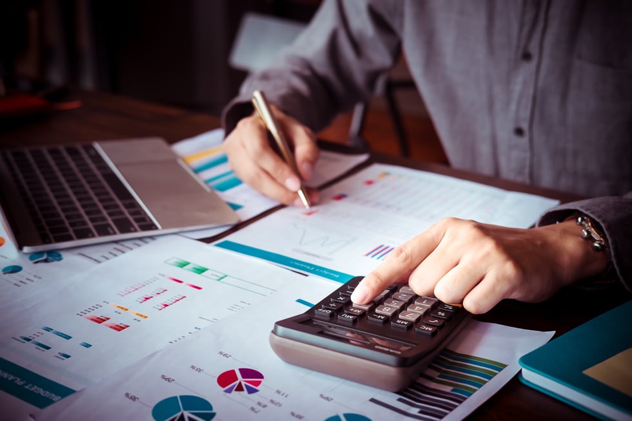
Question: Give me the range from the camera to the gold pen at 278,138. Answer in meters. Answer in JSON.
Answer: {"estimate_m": 0.86}

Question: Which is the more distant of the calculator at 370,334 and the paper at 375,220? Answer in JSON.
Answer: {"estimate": "paper"}

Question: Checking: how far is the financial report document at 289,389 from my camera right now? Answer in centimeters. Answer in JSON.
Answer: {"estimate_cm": 57}

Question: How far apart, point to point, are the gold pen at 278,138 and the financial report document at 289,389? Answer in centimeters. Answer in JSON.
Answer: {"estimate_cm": 34}

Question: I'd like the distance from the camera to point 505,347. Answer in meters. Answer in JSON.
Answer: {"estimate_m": 0.62}

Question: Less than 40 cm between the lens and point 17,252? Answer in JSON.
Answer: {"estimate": false}

